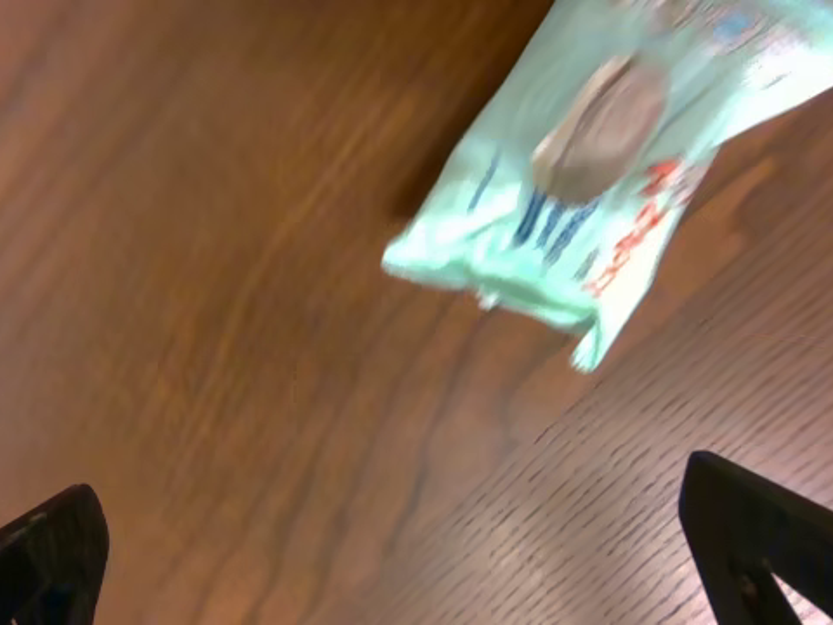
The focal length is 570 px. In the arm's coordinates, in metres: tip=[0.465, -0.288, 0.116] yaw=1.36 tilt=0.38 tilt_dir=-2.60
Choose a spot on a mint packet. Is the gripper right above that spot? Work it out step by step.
Mint packet: at (648, 77)
Going straight down, the gripper lands at: (462, 353)
Offset right in the image ≈ 0.052 m
Offset up in the image ≈ 0.088 m
Image right, in the arm's axes = (cos(yaw), sin(yaw)) = (cos(1.36), sin(1.36)) = (0.209, 0.978)
Image up, in the arm's axes = (-sin(yaw), cos(yaw)) = (-0.978, 0.209)
Move = offset right × image right + offset up × image up = 0.052 × (0.209, 0.978) + 0.088 × (-0.978, 0.209) = (-0.075, 0.069) m
New position = tip + move = (0.465, -0.288) + (-0.075, 0.069) = (0.390, -0.219) m
Distance to move = √((-0.075)² + 0.069²) = 0.102 m
Lined up (within 0.02 m)? 0.102 ≥ 0.02, so no
